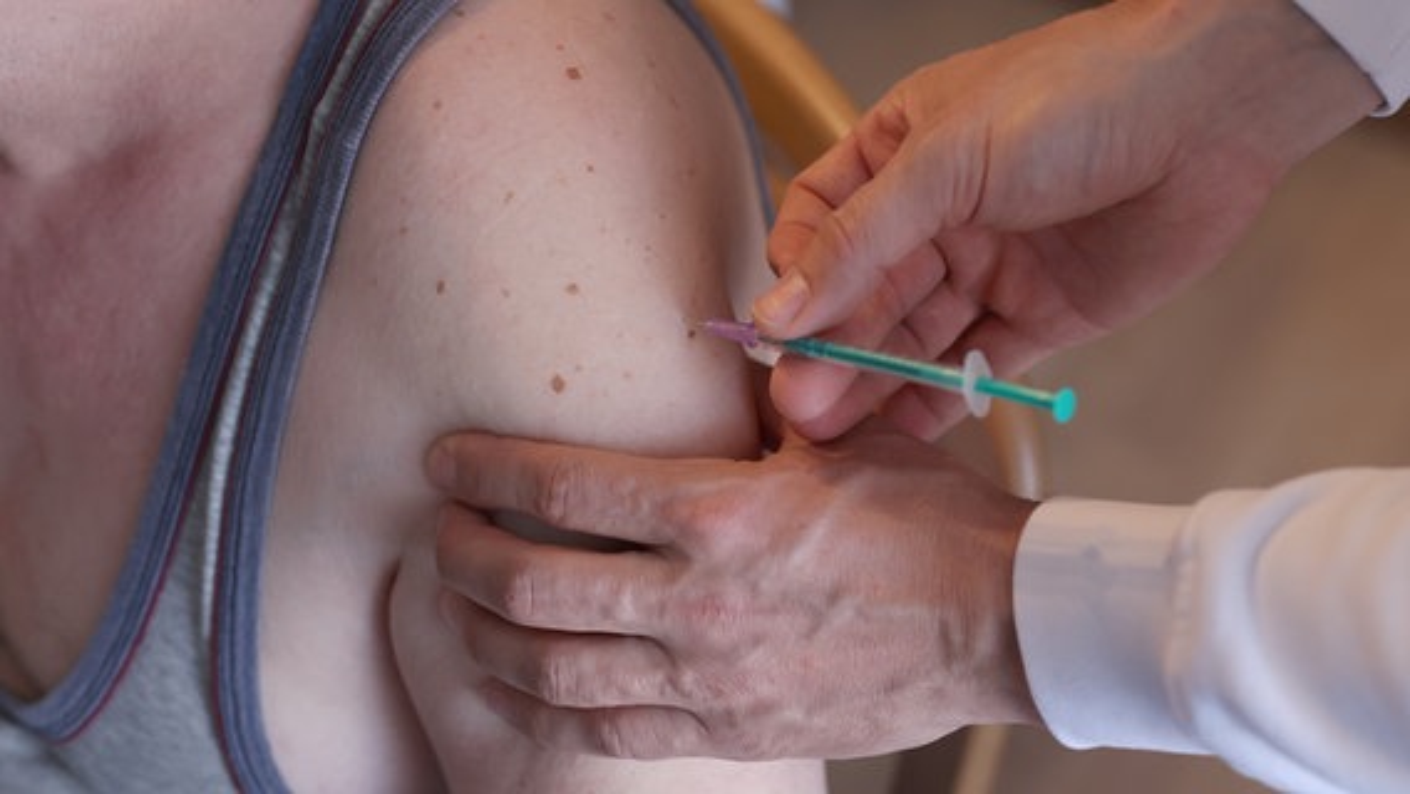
**Say the depth of the syringe at (909,370).**
About 0.65 m from the camera.

**How far is the white sleeve cuff at (1100,621) located from the syringe at (909,370)?**
My estimate is 0.09 m.

**Work out how long the syringe at (909,370) is.**
0.10 m end to end.

